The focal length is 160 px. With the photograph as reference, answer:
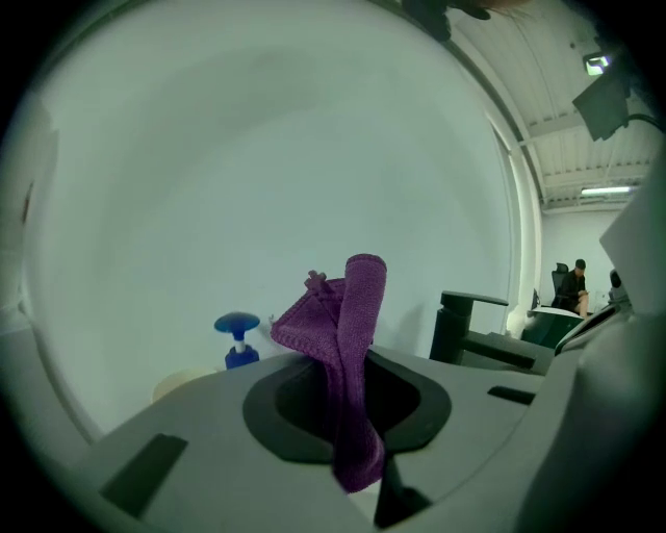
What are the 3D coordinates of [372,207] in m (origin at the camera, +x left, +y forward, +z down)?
(-0.050, 0.205, -0.081)

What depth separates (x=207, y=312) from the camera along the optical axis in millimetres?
138

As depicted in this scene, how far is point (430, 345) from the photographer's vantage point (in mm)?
275

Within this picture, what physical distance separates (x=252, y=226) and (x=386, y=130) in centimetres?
26.2

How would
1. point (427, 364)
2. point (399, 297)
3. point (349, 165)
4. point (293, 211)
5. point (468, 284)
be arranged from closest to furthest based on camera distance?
point (427, 364) < point (293, 211) < point (349, 165) < point (399, 297) < point (468, 284)

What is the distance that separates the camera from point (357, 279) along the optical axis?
0.10 metres

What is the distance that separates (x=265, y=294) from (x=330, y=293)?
0.10 meters

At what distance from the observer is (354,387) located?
7.8 cm

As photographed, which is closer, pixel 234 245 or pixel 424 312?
pixel 234 245

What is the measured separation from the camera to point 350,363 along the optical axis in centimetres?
7.7

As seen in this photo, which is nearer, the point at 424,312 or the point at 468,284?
the point at 424,312

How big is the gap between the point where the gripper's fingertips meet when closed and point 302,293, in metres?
0.08

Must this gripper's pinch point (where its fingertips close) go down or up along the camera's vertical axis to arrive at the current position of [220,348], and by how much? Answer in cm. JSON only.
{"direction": "down", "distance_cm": 3.9}

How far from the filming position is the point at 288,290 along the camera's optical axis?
171 millimetres

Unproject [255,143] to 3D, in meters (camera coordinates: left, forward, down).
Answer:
(0.094, 0.145, -0.146)

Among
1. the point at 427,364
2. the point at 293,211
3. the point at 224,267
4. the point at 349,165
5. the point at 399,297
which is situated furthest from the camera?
the point at 399,297

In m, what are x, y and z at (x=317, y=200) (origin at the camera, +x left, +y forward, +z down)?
(0.021, 0.178, -0.079)

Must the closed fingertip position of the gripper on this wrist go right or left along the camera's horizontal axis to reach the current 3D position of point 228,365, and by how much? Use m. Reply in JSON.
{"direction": "left", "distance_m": 0.098}

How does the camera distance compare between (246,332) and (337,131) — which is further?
(337,131)

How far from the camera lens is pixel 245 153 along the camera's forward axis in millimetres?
142

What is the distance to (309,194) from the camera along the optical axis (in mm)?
173

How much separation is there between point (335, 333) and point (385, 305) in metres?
0.15

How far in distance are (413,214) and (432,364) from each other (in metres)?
0.23

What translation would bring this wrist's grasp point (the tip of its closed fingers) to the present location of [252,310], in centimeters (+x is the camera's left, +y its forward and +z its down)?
(9.9, 4.7, -0.5)

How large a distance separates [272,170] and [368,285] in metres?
0.17

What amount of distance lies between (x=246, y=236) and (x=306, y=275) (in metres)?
0.08

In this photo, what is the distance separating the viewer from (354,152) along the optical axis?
191mm
